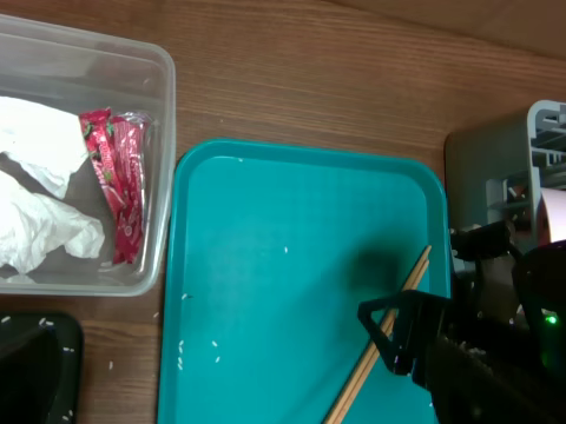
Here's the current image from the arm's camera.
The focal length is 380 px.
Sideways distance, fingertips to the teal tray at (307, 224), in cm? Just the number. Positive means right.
6.3
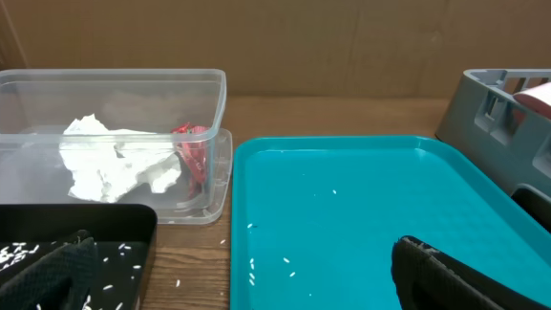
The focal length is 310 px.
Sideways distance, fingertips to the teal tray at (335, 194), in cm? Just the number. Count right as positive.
10.4
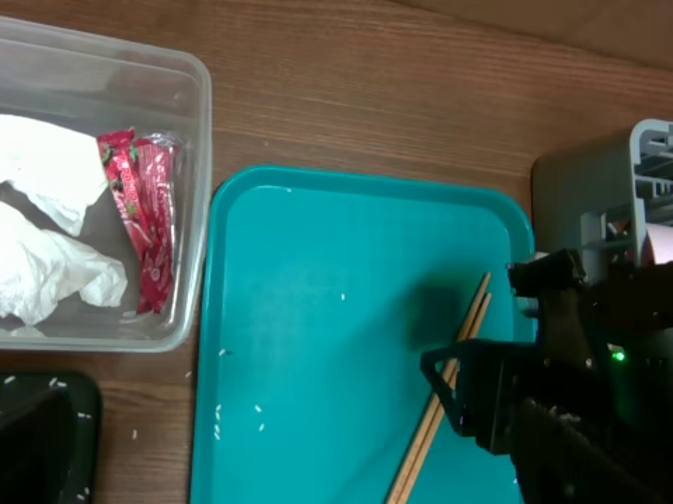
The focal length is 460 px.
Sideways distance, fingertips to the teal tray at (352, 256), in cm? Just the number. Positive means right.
5.0
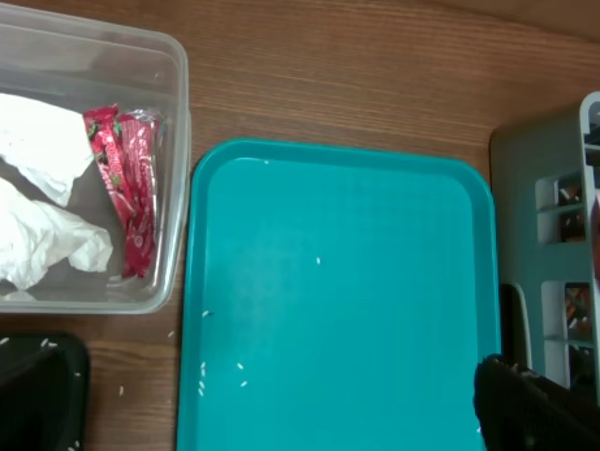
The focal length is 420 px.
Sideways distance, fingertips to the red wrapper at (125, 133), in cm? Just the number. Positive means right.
-11.8
